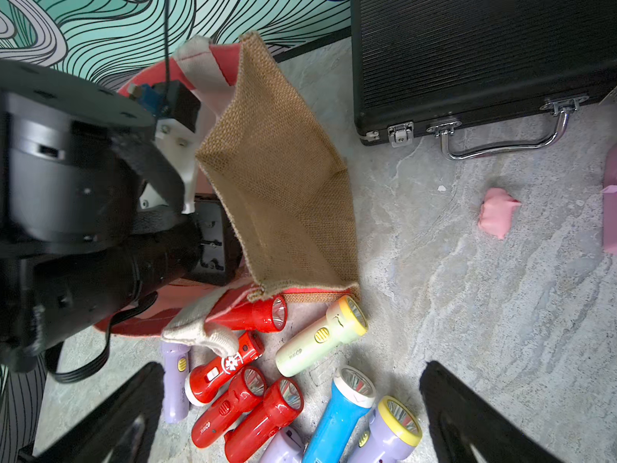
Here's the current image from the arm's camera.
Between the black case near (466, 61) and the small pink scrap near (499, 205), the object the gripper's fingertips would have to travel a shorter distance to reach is the small pink scrap.
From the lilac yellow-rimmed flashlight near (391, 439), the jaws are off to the left as seen in the photo.
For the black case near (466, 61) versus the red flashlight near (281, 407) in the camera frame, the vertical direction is up.
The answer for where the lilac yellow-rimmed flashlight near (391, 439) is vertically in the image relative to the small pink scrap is down.
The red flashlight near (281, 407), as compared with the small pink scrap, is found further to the left in the image.
